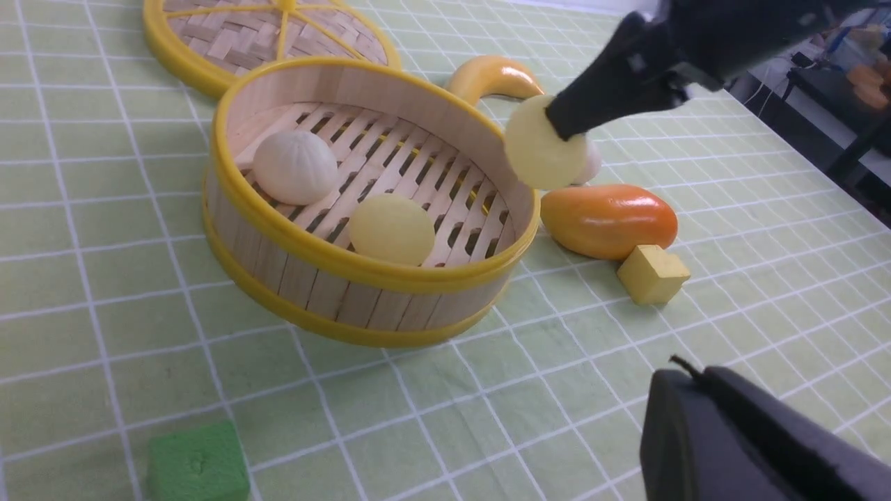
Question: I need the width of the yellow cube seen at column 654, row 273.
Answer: 0.051 m

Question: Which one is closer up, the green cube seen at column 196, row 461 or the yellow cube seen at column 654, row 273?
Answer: the green cube

